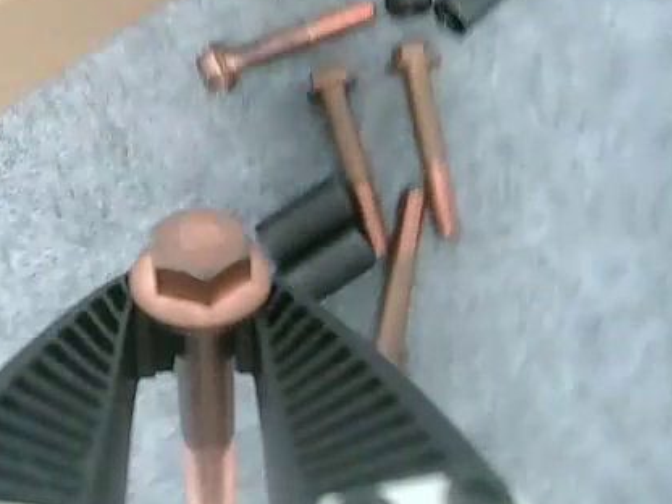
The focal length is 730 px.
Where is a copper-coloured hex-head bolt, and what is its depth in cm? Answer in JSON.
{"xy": [330, 83], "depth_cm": 27.9}
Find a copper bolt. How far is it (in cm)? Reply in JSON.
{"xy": [222, 60], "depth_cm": 28.0}
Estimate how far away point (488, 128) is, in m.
0.287
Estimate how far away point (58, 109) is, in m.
0.298
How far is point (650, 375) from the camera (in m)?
0.262
